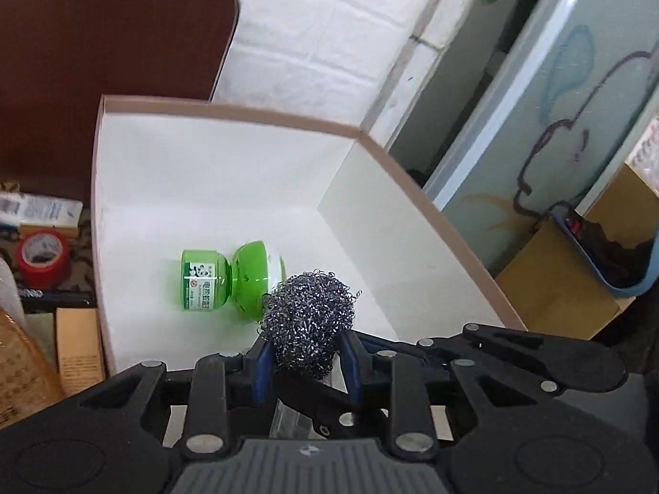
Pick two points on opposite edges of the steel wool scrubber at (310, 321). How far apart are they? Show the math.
True size ~ 3.5 cm
Edge pixels: (264, 308), (344, 332)
Apparent size = sqrt((344 - 264)**2 + (332 - 308)**2) = 84 px
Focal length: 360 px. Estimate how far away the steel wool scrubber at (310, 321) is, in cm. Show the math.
Distance from the camera = focal length * true size / apparent size = 360 * 3.5 / 84 = 15.0 cm
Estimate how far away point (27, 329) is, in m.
0.17
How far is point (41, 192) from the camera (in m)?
0.26
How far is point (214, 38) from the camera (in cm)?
23.1
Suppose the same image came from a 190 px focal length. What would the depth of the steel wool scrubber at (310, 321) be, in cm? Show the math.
Distance from the camera = focal length * true size / apparent size = 190 * 3.5 / 84 = 7.9 cm
